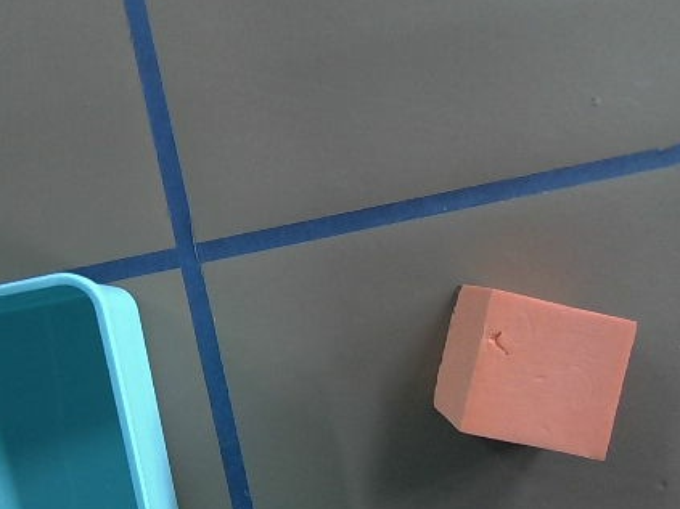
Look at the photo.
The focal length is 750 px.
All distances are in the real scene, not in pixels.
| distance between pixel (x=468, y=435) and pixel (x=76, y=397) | 19 cm |
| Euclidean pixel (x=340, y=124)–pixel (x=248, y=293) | 9 cm |
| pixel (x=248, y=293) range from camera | 36 cm |
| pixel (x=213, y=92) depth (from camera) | 36 cm |
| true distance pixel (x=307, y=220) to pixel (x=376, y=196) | 4 cm |
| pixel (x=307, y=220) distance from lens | 36 cm |
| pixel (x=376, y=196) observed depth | 36 cm |
